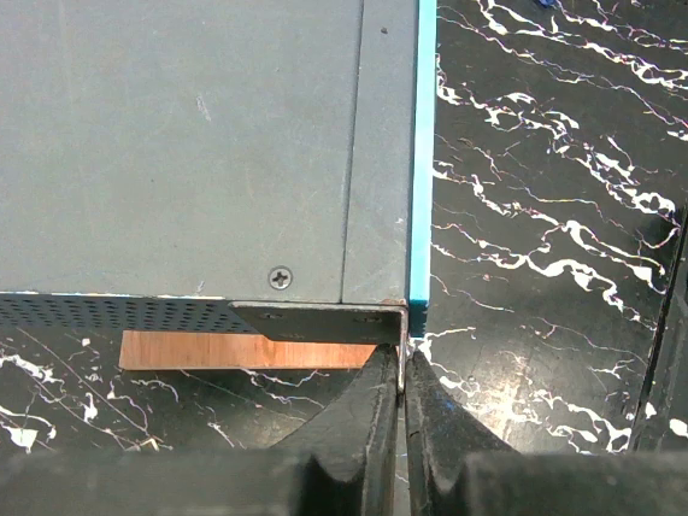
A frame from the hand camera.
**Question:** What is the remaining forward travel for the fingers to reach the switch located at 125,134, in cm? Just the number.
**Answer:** 3

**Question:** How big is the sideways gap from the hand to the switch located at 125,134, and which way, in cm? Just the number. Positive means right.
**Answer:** -7

